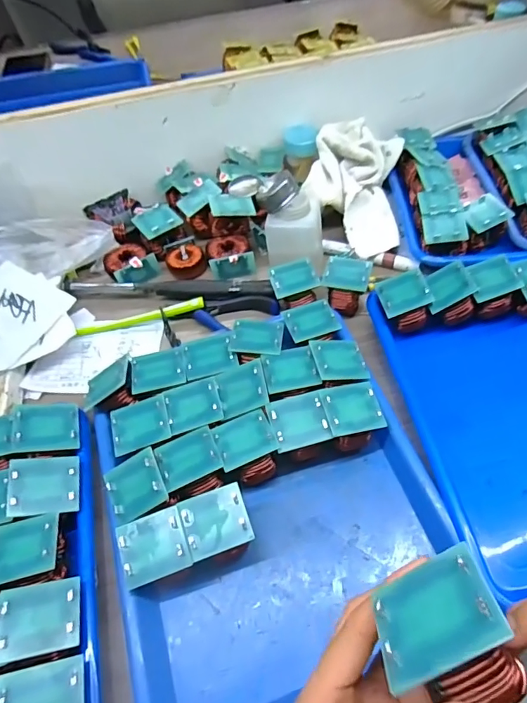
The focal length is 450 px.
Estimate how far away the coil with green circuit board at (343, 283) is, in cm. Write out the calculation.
Edge pixels: (347, 256), (347, 317)
Physical size ≈ 6.4 cm
Size in pixels = 317 - 256 = 61 px
Distance from the camera = focal length · physical size / size in pixels = 450 · 6.4 / 61 = 47.2 cm
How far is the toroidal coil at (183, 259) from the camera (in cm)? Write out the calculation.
Edge pixels: (164, 260), (206, 260)
Physical size ≈ 4.9 cm
Size in pixels = 206 - 164 = 42 px
Distance from the camera = focal length · physical size / size in pixels = 450 · 4.9 / 42 = 52.5 cm
